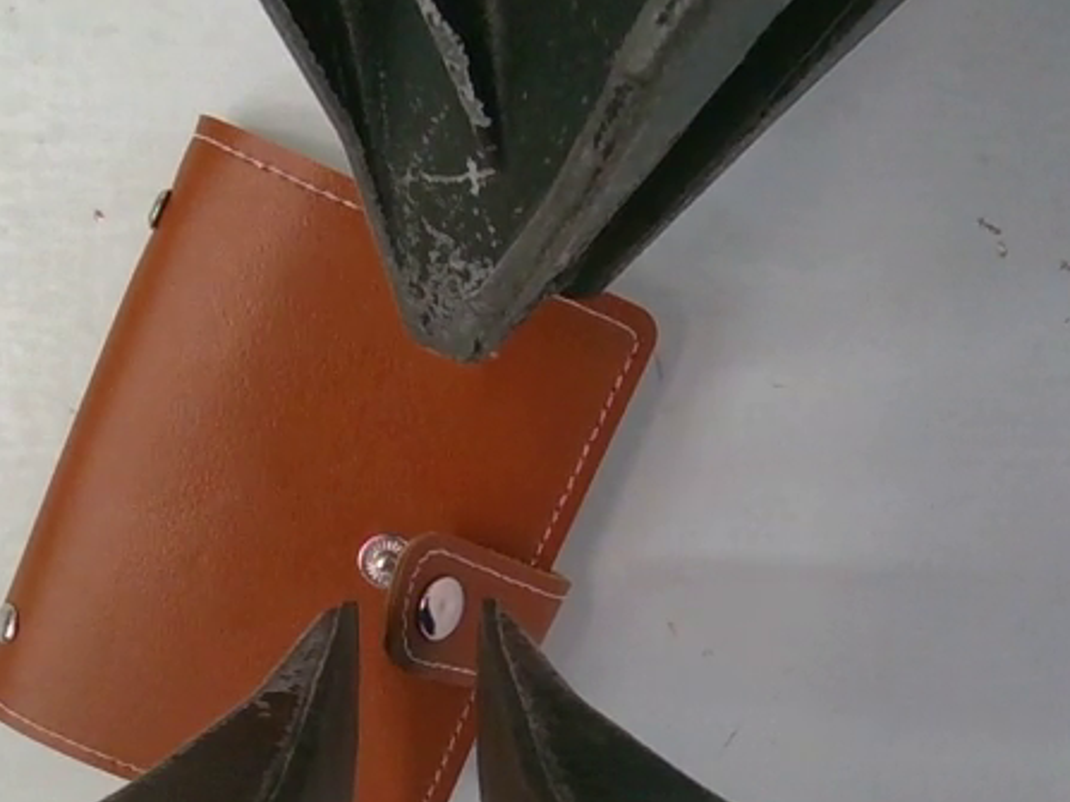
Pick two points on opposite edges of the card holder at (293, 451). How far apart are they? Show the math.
Real size ≈ 8.1 cm
Edge pixels: (79, 412), (557, 604)
Size in the image = √((557 - 79)² + (604 - 412)²) = 515 px
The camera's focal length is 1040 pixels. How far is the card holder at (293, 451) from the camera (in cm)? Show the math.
Distance = focal length · real size / size in the image = 1040 · 8.1 / 515 = 16.4 cm
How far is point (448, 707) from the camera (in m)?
0.17
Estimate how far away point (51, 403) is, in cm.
17.4
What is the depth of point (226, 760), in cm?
9.0
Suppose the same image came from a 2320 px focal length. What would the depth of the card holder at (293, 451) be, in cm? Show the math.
Distance = focal length · real size / size in the image = 2320 · 8.1 / 515 = 36.5 cm
